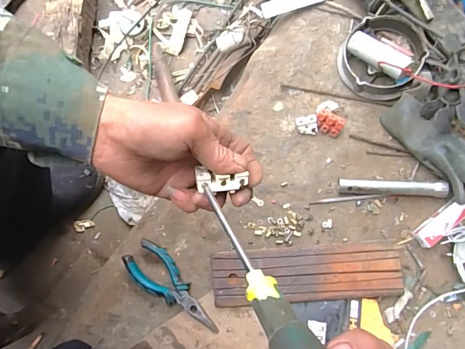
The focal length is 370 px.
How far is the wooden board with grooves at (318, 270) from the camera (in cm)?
51.8
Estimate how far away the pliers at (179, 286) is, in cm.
51.7
